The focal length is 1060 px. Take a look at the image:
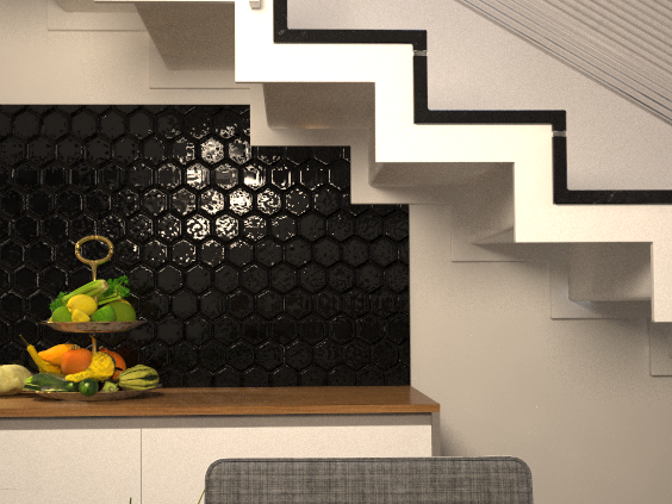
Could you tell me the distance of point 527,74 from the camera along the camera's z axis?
316cm

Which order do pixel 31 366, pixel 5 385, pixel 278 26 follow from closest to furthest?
pixel 278 26 < pixel 5 385 < pixel 31 366

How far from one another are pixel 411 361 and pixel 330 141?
689mm

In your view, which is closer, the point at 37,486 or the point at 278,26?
the point at 278,26

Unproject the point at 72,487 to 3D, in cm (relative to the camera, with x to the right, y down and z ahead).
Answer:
(-61, 55, 243)

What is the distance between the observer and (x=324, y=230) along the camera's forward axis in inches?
122

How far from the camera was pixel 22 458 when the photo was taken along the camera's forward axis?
7.98ft

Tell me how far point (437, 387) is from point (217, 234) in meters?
0.79

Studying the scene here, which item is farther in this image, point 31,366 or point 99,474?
point 31,366

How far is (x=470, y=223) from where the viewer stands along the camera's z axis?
3.07 m

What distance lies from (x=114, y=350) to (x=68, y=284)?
24cm

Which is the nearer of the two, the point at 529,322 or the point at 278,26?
the point at 278,26

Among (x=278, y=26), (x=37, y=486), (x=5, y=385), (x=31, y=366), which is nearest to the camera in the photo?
(x=278, y=26)

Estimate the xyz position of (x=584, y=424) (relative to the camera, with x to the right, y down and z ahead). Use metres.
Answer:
(0.73, 0.51, 3.11)

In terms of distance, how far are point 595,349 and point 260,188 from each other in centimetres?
110

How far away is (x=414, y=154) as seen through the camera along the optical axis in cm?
222

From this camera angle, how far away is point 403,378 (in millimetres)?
3076

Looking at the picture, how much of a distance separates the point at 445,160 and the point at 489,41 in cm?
105

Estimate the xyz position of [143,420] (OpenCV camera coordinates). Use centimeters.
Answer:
(-45, 39, 247)

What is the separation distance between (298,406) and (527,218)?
70 cm

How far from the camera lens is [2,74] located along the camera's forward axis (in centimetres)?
309

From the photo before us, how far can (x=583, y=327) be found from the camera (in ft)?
10.3

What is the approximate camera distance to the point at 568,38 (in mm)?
2198
